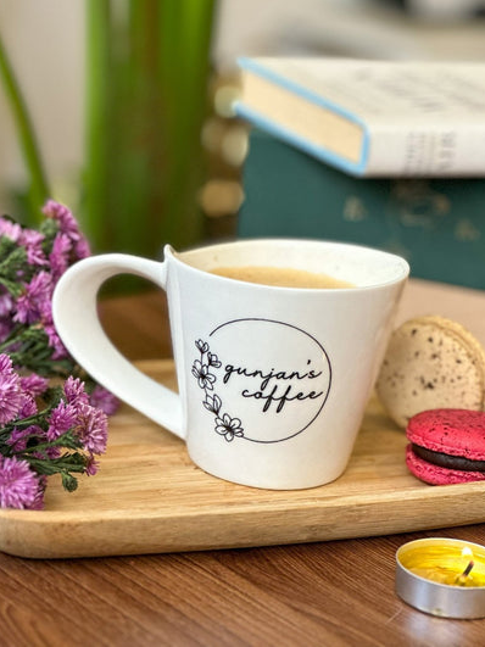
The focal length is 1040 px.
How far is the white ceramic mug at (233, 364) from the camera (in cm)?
48.9
